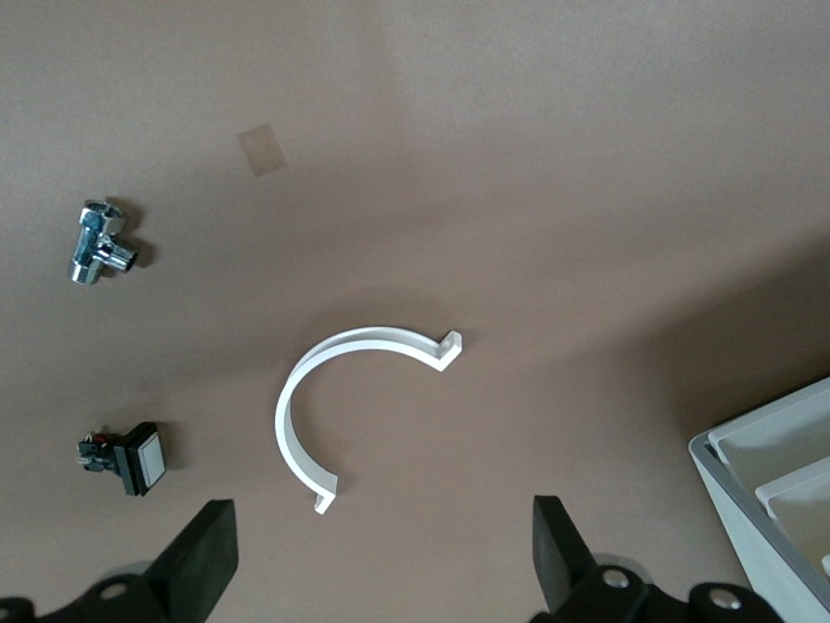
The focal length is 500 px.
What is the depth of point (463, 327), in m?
0.392
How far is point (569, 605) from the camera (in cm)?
9.5
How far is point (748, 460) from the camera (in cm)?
41.3
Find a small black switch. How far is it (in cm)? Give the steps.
Position in the image: (127, 457)
Edges: (90, 471), (163, 454)
Size in pixels = sqrt((163 - 90)^2 + (471 - 454)^2) = 75 px
Real size ≈ 6.0 cm
Depth = focal length * real size / size in pixels = 500 * 6.0 / 75 = 40.0 cm
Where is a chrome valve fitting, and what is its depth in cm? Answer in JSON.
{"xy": [97, 242], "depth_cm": 33.9}
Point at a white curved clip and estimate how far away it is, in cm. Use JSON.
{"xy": [293, 448], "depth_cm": 41.3}
